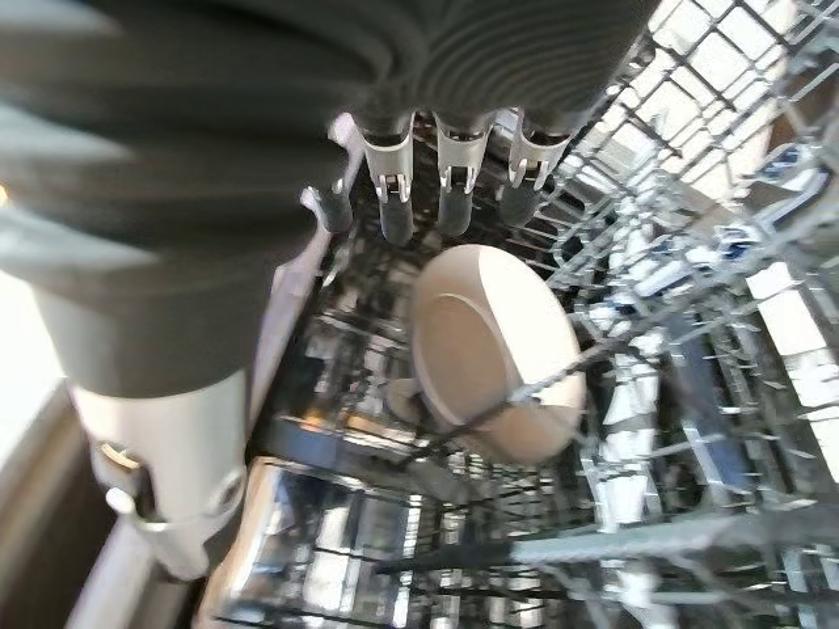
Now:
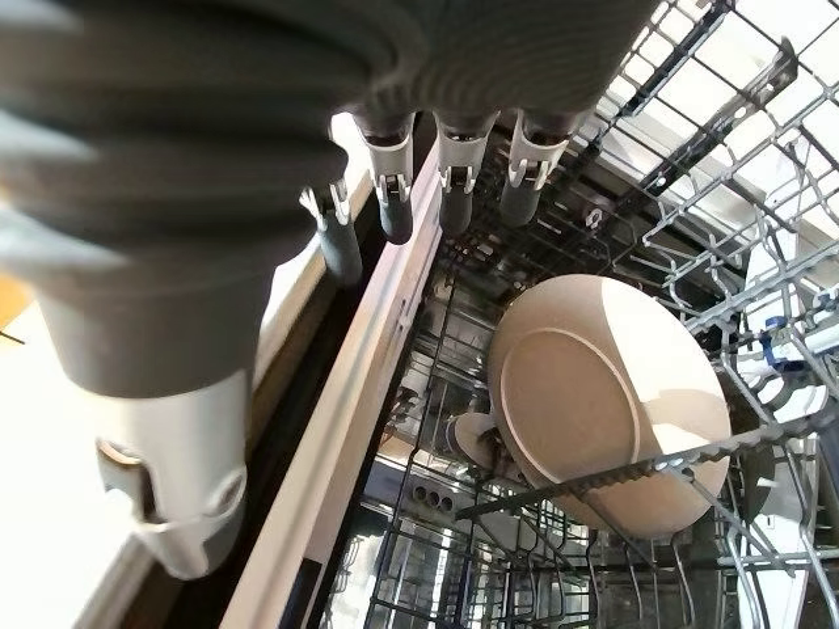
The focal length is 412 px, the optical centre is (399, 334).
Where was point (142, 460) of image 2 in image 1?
on the gripper
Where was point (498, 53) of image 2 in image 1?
on the gripper
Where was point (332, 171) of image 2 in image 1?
on the gripper
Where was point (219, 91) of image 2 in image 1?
on the gripper
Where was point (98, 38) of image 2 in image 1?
on the gripper
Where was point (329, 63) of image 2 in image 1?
on the gripper
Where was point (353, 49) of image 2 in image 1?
on the gripper
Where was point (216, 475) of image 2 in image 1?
on the gripper
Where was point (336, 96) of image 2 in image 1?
on the gripper
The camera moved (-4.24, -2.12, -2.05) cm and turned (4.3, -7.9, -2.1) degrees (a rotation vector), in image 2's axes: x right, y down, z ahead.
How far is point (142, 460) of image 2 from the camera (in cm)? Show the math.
In image 1: it moves with the camera, so can't triangulate
Estimated depth ~ 7.6 cm
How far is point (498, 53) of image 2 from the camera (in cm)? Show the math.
In image 1: it moves with the camera, so can't triangulate
Estimated depth ~ 7.2 cm
